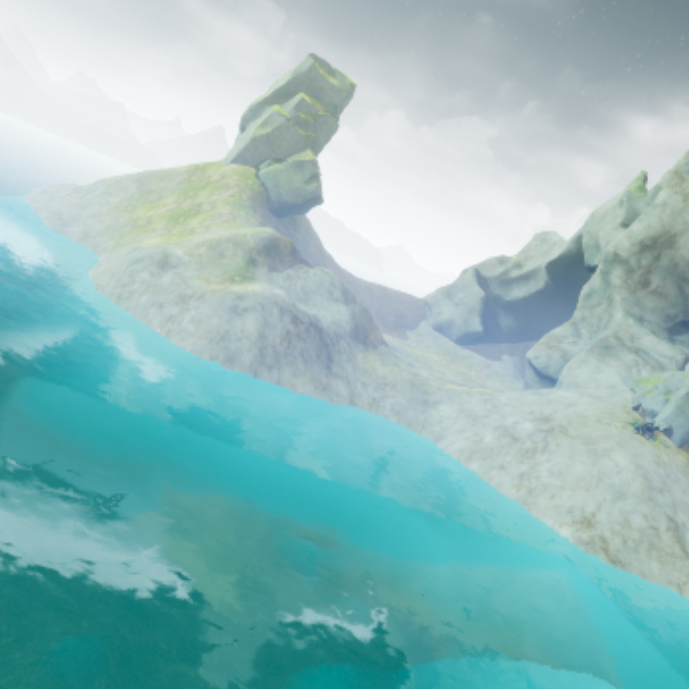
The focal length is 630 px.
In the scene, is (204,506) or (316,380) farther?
(316,380)

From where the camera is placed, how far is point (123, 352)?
37678 mm

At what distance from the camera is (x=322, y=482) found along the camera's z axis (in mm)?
35102

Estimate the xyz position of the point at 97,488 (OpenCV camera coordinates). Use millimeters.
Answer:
(-11939, 6962, 28749)

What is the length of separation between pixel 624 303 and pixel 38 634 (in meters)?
49.0

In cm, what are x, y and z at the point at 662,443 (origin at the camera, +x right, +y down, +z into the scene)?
(1991, 647, 4335)

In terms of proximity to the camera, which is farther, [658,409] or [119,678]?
[658,409]

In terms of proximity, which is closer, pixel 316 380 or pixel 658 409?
pixel 316 380

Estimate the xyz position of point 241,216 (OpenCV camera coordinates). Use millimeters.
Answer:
(-9800, -11770, 58380)

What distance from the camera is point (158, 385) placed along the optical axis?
34.9m

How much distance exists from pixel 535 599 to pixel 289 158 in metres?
49.8

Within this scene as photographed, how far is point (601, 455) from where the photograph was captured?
135 feet

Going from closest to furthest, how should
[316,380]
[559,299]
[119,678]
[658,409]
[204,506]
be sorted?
[119,678] → [204,506] → [316,380] → [658,409] → [559,299]

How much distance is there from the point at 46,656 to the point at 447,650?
17.9 meters

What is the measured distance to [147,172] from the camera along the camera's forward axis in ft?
216

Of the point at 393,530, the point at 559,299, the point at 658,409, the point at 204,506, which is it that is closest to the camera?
the point at 204,506

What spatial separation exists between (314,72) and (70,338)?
144 ft

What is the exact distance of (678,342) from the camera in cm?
5475

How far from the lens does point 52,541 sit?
26679mm

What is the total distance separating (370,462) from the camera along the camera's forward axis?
3896 cm

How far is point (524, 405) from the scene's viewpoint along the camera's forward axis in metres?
46.1

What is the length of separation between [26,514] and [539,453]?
1199 inches

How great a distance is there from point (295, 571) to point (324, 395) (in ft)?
50.0
